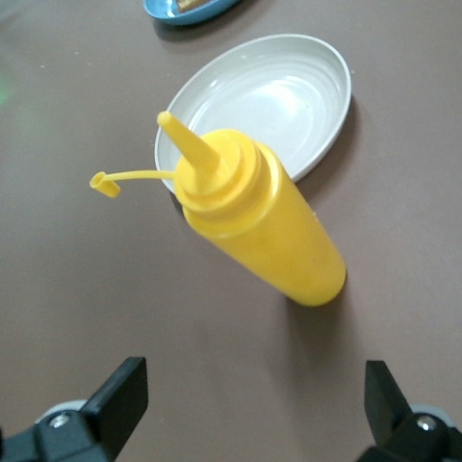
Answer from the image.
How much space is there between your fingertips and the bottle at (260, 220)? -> Measured at the fingertips, my distance to the bottle at (260, 220) is 6.6 centimetres.
